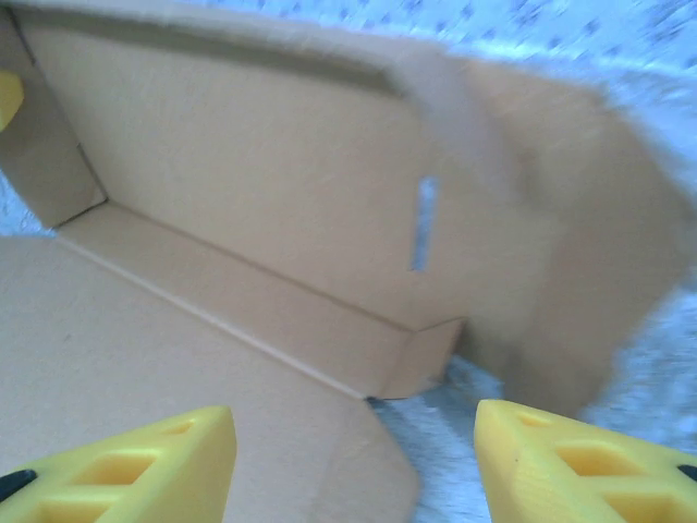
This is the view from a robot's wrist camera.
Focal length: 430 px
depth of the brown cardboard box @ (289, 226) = 24.9 centimetres
